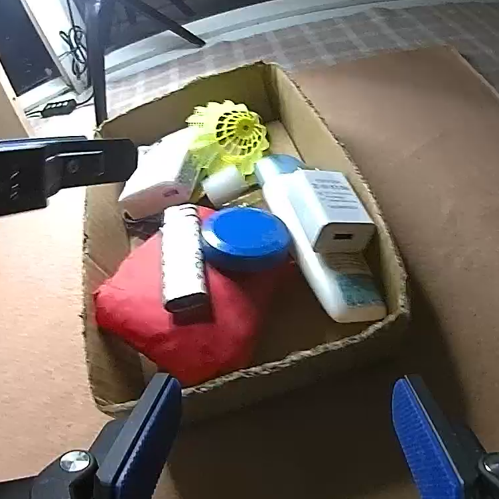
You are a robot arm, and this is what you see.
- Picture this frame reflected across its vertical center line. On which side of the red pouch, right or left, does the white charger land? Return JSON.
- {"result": "left"}
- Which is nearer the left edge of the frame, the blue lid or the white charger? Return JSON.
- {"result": "the blue lid"}
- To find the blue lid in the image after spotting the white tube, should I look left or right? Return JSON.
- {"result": "left"}
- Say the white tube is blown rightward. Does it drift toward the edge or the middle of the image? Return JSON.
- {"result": "the edge"}
